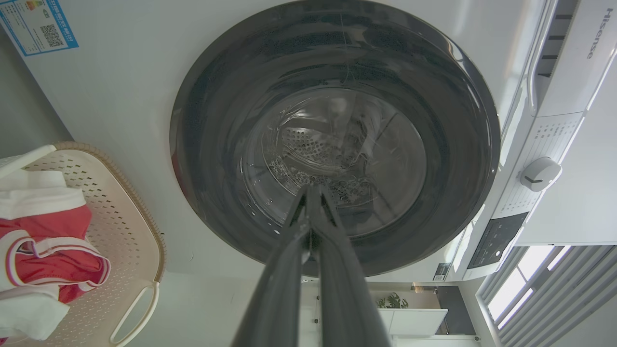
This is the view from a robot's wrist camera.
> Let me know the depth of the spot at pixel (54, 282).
approx. 0.323 m
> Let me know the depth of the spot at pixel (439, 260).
approx. 0.499 m
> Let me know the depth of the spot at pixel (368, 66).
approx. 0.296 m
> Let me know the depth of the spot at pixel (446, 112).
approx. 0.307 m
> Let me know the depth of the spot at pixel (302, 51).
approx. 0.288 m
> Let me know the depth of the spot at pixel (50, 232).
approx. 0.326 m
